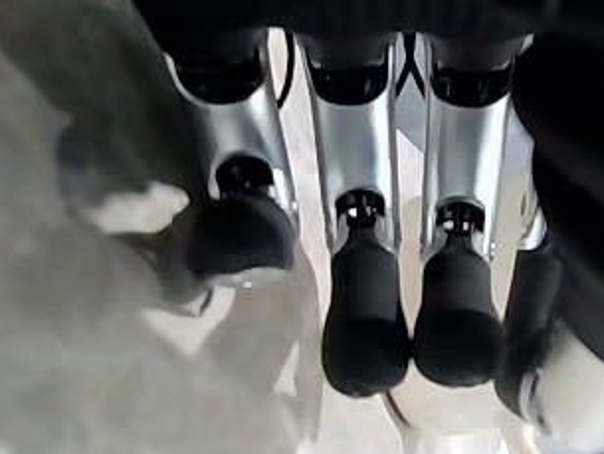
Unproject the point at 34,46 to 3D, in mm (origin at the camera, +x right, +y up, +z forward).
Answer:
(-42, 28, 114)

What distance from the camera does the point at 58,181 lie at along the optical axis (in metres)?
0.11

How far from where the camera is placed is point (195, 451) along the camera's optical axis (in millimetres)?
125

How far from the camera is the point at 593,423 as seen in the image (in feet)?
0.32

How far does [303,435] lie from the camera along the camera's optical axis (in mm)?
163

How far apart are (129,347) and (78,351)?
11 mm

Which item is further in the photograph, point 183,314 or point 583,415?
point 183,314

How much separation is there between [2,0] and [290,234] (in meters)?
0.06

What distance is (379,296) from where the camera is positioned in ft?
0.41

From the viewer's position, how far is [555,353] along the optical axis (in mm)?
95

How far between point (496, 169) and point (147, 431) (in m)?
0.09

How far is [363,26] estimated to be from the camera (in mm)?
82

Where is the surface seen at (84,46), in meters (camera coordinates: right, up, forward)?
(-0.037, 0.031, 0.124)

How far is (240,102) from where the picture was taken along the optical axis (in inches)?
4.68

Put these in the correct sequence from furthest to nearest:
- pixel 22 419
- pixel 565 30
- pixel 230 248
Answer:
pixel 230 248, pixel 22 419, pixel 565 30

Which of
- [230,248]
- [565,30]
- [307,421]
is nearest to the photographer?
[565,30]

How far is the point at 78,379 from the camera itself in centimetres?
10.4

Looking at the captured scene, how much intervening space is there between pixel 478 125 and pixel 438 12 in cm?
5.1

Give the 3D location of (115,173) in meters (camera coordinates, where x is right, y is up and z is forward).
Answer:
(-0.033, 0.009, 0.123)

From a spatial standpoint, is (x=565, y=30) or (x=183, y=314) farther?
(x=183, y=314)

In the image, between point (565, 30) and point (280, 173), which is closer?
point (565, 30)

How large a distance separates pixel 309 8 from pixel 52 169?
53 millimetres
